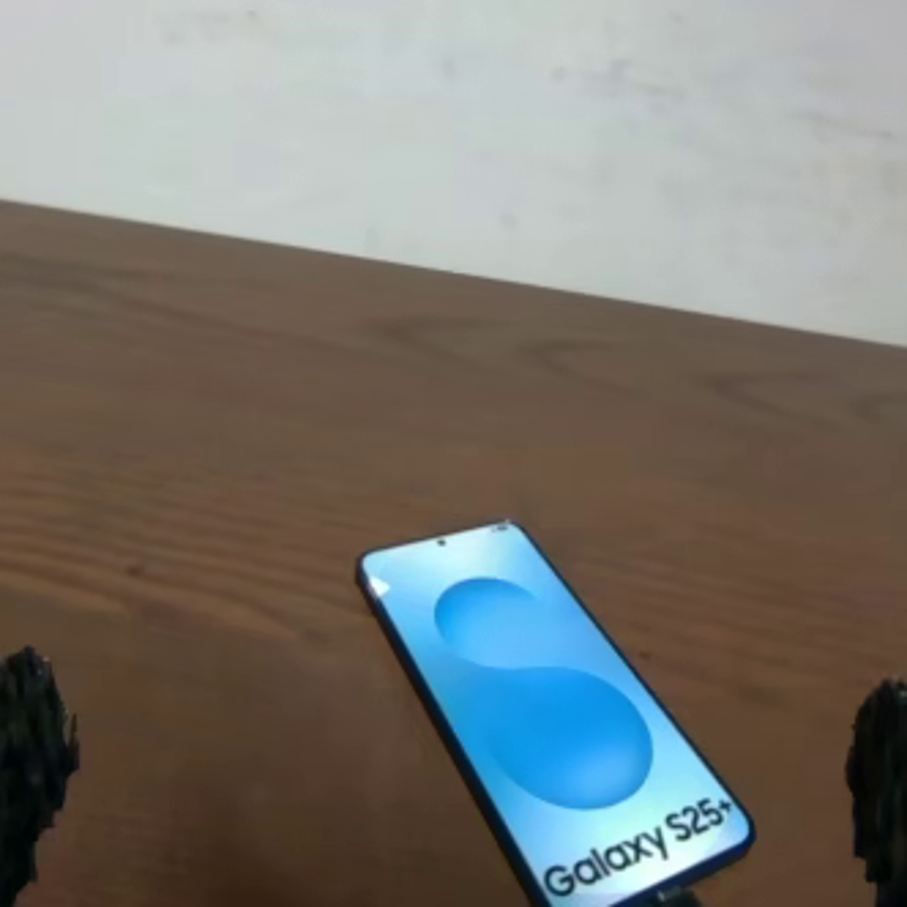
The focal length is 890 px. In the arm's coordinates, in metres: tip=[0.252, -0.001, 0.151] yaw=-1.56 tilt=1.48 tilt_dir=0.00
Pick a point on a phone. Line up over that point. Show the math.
Phone: at (553, 717)
Where the gripper would land: below the picture
Offset right in the picture ≈ 0.055 m
Offset up in the picture ≈ 0.136 m
Picture right, in the arm's axes = (cos(yaw), sin(yaw)) = (cos(-1.56), sin(-1.56)) = (0.011, -1.000)
Picture up, in the arm's axes = (-sin(yaw), cos(yaw)) = (1.000, 0.011)
Move = offset right × picture right + offset up × picture up = 0.055 × (0.011, -1.000) + 0.136 × (1.000, 0.011) = (0.137, -0.054) m
Target = tip + move = (0.252, -0.001) + (0.137, -0.054) = (0.389, -0.055) m
Distance to move = √(0.137² + (-0.054)²) = 0.147 m
Already lined up (within 0.02 m)? 0.147 ≥ 0.02, so no
